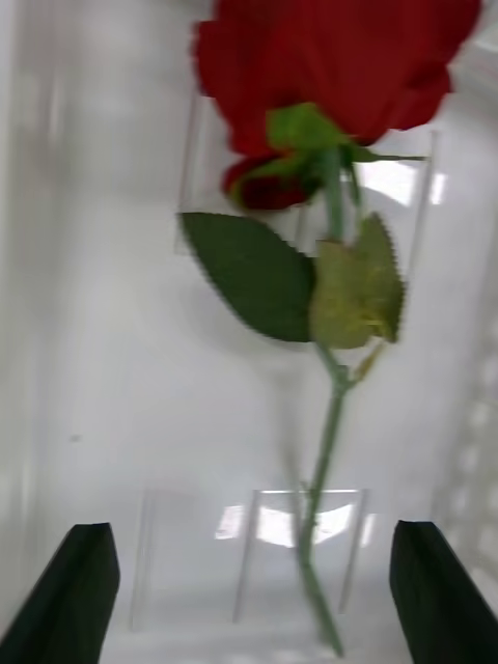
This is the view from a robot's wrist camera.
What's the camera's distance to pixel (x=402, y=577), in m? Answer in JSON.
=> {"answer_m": 0.102}
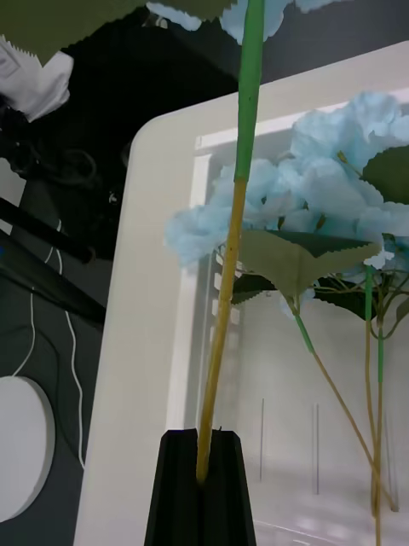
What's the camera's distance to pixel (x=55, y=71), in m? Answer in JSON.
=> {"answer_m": 0.898}
